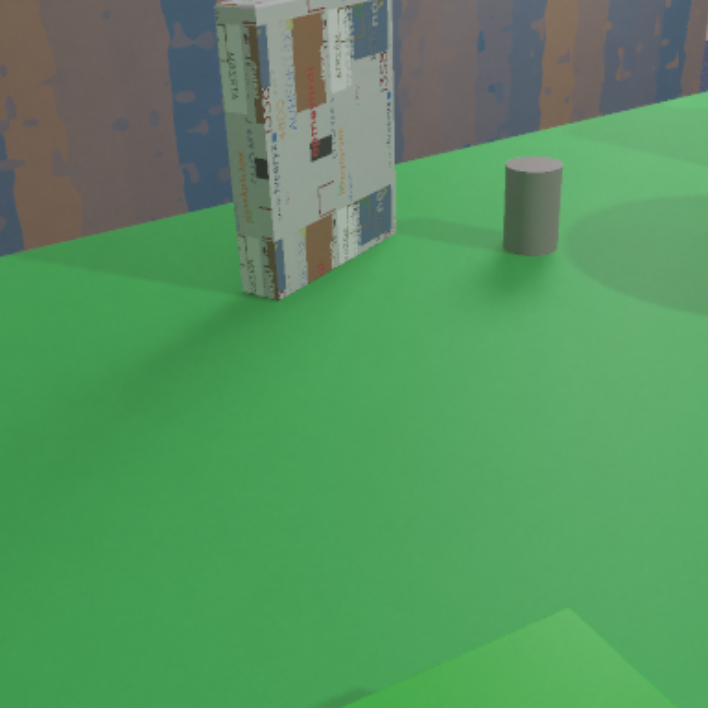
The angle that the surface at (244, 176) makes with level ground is 90°.
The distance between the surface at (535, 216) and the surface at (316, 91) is 85 mm.
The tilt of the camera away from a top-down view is 63°.
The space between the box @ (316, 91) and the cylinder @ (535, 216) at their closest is 39 mm.
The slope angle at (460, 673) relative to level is 0°.
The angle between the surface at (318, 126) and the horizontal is 90°.
